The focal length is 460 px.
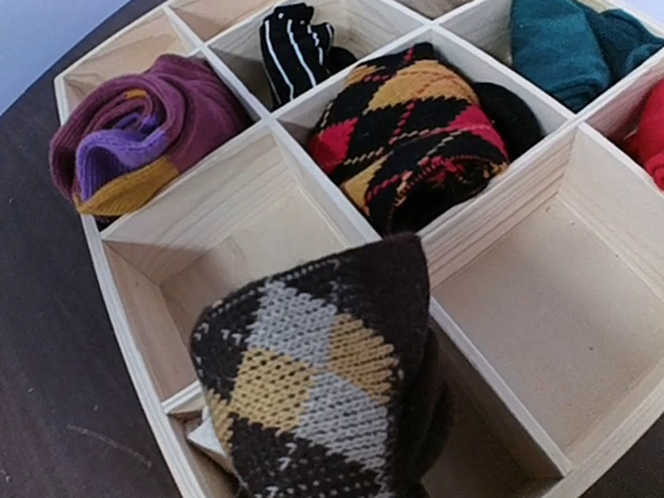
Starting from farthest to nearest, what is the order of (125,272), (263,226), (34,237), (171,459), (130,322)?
(34,237) → (263,226) → (125,272) → (130,322) → (171,459)

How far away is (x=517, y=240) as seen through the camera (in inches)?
6.91

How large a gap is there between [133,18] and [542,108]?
1.209 feet

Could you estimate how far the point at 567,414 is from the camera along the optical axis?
0.462 ft

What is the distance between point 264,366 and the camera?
0.076 meters

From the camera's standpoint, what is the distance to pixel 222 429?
0.245ft

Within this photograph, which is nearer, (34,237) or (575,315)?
(575,315)

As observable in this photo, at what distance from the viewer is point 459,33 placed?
0.632 feet

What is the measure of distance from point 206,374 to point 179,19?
256 mm

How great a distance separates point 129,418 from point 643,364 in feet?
0.695

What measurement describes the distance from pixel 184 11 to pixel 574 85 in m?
0.248

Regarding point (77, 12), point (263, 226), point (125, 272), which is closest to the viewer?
point (125, 272)

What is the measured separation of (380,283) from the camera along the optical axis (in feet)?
0.292

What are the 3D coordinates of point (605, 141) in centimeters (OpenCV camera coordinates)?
(9.8, -3.8, 14.2)

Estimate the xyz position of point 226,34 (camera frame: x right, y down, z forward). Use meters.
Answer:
(-0.056, -0.114, 0.223)

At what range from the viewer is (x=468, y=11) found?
0.190 m

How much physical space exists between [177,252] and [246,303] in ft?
0.419

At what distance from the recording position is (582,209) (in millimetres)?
164

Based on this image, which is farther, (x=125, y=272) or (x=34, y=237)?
(x=34, y=237)

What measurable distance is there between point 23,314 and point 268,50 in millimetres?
202

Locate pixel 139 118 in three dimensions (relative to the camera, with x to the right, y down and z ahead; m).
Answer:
(-0.076, -0.051, 0.165)

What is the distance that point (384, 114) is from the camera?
166mm

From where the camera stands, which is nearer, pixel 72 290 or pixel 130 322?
pixel 130 322
